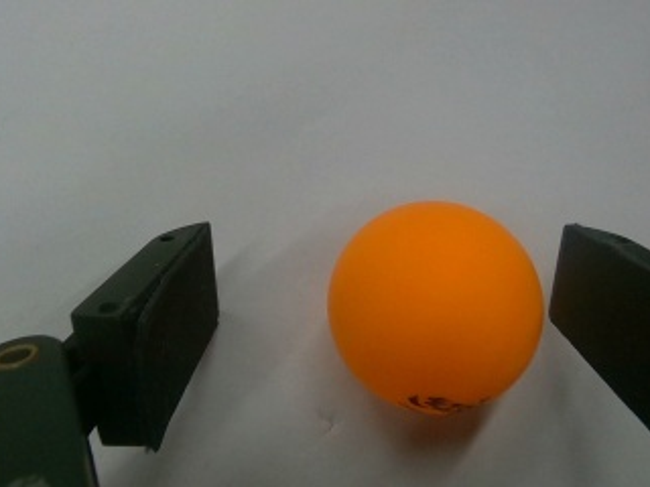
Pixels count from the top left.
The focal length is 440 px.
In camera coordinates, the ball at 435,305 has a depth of 0.070 meters.
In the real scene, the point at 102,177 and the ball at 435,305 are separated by 0.096 meters, point to point.
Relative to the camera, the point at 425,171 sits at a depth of 0.128 meters.
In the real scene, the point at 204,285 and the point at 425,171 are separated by 0.073 meters, point to point.
